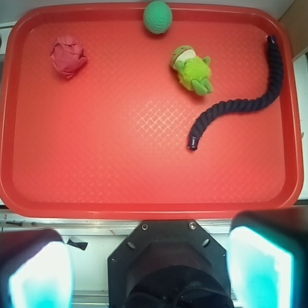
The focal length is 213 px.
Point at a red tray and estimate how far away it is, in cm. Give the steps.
Location: (124, 186)
Edge pixels: (149, 33), (149, 218)
Size in pixels = 218 - 33 = 185 px
Actual size ≈ 26.4 cm
Depth = focal length * actual size / size in pixels = 213 * 26.4 / 185 = 30.4 cm
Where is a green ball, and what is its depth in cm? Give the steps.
Location: (157, 15)
Edge pixels: (143, 17), (172, 17)
Size in pixels = 172 - 143 = 29 px
Actual size ≈ 4.1 cm
Depth = focal length * actual size / size in pixels = 213 * 4.1 / 29 = 30.1 cm
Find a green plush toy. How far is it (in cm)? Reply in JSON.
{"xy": [192, 68], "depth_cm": 27.6}
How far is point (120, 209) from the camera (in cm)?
27.9
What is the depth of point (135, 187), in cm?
29.1
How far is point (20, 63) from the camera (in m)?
0.298
